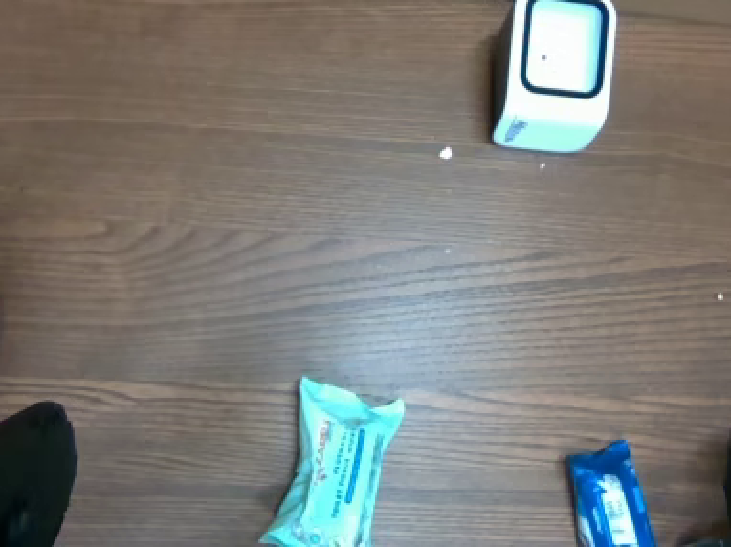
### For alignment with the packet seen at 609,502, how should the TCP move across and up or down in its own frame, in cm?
Shift 16 cm right and 33 cm down.

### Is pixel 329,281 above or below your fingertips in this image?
In the image, pixel 329,281 is above the fingertips.

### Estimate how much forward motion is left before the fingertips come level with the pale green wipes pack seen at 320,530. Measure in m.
Close to 0.21 m.

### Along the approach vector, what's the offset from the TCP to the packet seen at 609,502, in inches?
About 10 in.

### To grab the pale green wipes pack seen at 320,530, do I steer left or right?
Hmm, left.

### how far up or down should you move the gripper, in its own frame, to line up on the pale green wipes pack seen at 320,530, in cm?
Move the gripper 30 cm down.

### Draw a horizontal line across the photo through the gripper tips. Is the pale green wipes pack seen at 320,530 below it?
Yes.

